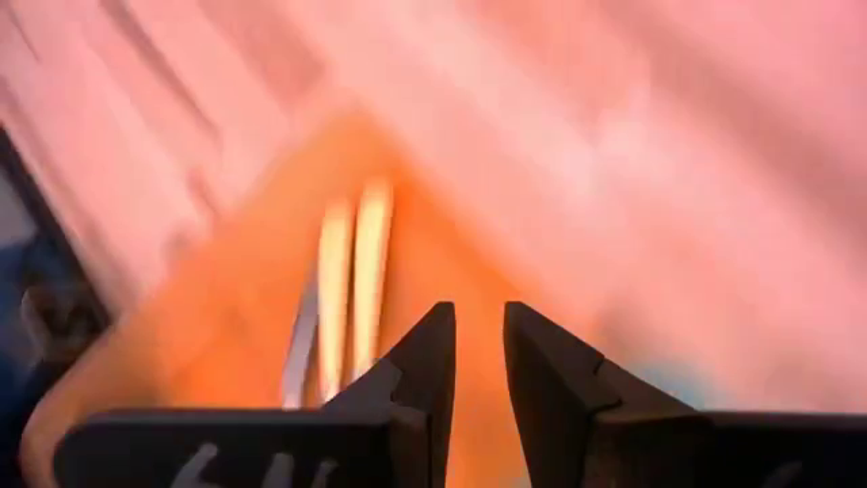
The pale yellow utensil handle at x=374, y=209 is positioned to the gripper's left.
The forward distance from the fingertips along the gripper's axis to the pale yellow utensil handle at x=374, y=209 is 16.0 centimeters.
